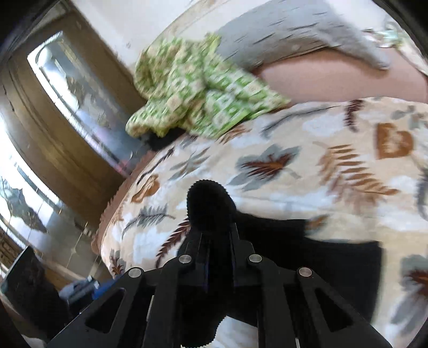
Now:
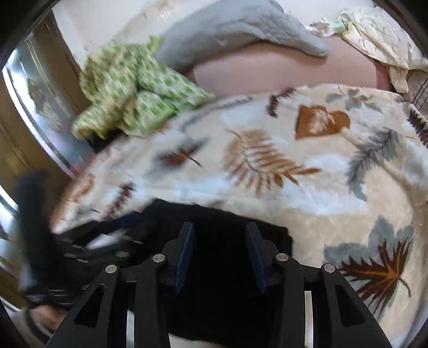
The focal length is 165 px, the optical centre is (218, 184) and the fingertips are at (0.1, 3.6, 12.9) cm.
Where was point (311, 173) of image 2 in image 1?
[392, 194]
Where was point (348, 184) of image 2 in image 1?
[417, 205]
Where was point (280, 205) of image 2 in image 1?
[375, 223]
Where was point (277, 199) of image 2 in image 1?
[372, 216]
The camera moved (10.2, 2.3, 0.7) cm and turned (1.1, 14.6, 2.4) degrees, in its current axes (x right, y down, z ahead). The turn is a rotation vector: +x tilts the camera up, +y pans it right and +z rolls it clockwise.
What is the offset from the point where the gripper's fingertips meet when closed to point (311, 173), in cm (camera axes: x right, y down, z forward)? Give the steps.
Match in image 1: (392, 194)
Lens distortion: too large to triangulate
Depth: about 20.2 cm
Right of the camera: about 12.9 cm
Down from the camera: about -1.5 cm
From the fingertips = (right, down, depth) - fingertips = (12.9, -1.5, 20.2) - (0.1, 3.6, 12.9) = (12.8, -5.1, 7.3) cm
Between the fingers? no
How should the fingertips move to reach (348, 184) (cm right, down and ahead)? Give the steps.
Match in image 1: (417, 205)
Lens distortion: too large to triangulate
Depth: about 16.9 cm
Right of the camera: about 17.4 cm
Down from the camera: about 0.0 cm
From the fingertips = (right, down, depth) - fingertips = (17.4, 0.0, 16.9) - (0.1, 3.6, 12.9) = (17.3, -3.6, 4.0) cm
Between the fingers? no
